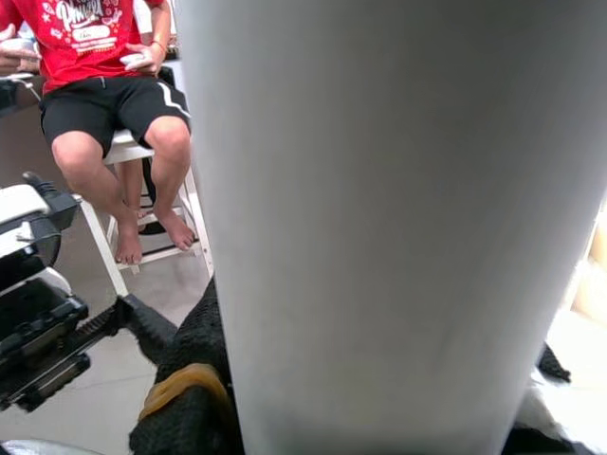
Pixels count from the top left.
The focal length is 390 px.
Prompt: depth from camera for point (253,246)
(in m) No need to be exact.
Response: About 0.05 meters.

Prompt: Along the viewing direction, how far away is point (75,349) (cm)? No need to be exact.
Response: Point (75,349) sits about 18 centimeters away.

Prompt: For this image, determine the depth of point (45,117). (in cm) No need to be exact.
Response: Point (45,117) sits about 97 centimeters away.

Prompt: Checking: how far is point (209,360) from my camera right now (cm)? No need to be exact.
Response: I'd say 6 centimeters.

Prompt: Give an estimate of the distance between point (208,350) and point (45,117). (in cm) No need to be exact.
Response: 114 centimeters or so.

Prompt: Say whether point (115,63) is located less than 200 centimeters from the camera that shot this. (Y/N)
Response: Y

